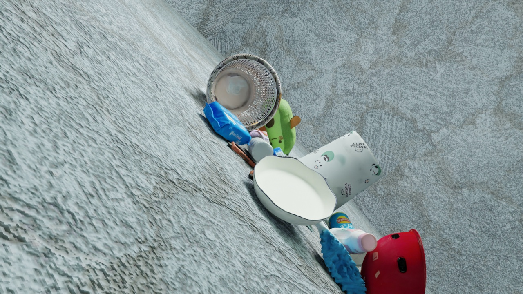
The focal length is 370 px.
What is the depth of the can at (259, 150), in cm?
105.9
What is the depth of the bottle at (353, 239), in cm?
92.1
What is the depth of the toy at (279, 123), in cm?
124.2
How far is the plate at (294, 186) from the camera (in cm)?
86.1
